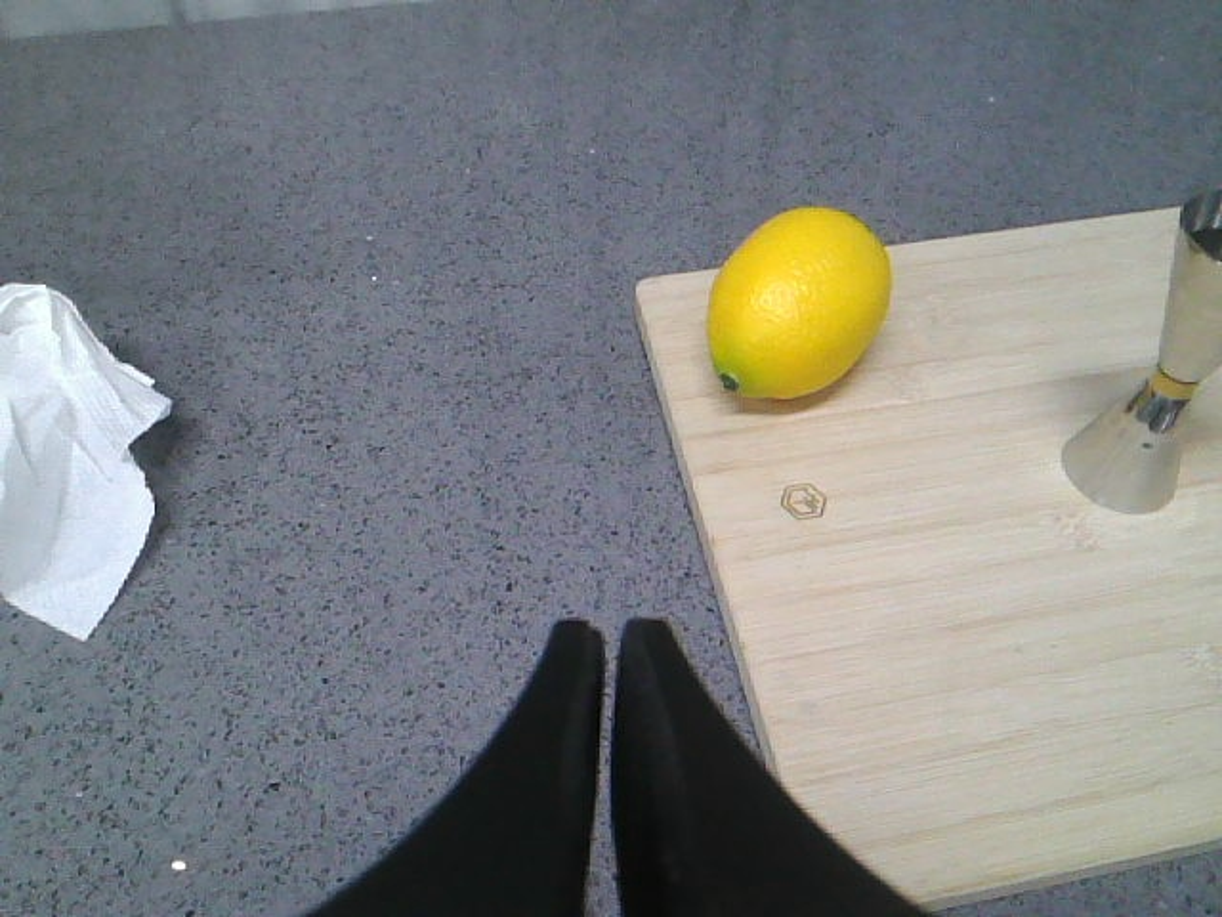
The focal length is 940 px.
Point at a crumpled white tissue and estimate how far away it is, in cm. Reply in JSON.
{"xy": [67, 459], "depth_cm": 38.3}
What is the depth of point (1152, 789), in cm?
29.5
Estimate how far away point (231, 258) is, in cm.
49.1
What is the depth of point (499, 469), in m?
0.400
